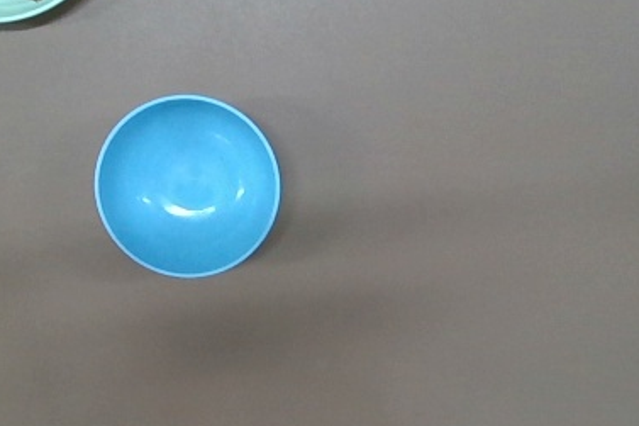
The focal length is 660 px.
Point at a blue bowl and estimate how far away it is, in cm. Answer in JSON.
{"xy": [187, 173], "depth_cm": 51.3}
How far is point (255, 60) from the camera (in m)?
0.507
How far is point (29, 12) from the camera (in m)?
0.475
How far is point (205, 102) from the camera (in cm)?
46.8
